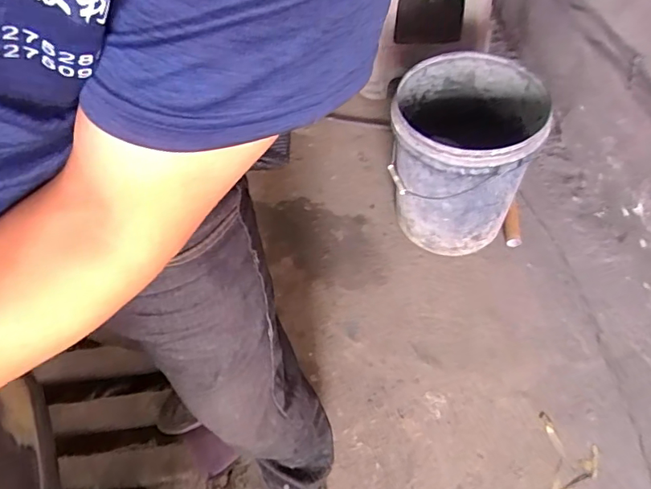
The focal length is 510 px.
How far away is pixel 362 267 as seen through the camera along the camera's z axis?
4.124ft

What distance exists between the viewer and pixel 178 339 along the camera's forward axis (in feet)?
1.638

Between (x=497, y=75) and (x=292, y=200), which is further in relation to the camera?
(x=292, y=200)

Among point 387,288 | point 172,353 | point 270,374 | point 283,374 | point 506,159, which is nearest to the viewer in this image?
point 172,353

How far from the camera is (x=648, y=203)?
108.3cm

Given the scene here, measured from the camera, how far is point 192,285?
47.4 cm

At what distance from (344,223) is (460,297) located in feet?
1.152

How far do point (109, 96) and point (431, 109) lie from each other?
1.060 m

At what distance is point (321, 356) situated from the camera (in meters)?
1.147

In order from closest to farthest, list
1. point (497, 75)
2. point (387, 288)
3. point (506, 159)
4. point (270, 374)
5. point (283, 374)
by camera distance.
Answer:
1. point (270, 374)
2. point (283, 374)
3. point (506, 159)
4. point (497, 75)
5. point (387, 288)

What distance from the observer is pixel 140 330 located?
1.632ft

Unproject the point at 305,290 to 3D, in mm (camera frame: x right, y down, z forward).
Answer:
(-52, 117, 1290)

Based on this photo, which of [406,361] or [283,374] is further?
[406,361]

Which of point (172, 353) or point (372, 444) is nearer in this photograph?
point (172, 353)

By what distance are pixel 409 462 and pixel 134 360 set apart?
2.620 ft

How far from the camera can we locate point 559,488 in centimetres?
101.5

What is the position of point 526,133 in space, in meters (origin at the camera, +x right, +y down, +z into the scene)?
(0.409, -0.226, 1.033)

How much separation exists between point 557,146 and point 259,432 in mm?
1149

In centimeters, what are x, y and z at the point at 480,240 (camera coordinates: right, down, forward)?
(37.8, -1.1, 124.2)

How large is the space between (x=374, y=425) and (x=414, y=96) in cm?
74.1

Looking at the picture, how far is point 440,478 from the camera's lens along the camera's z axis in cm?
102.1

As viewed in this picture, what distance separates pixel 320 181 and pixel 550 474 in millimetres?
900

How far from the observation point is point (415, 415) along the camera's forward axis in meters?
1.090
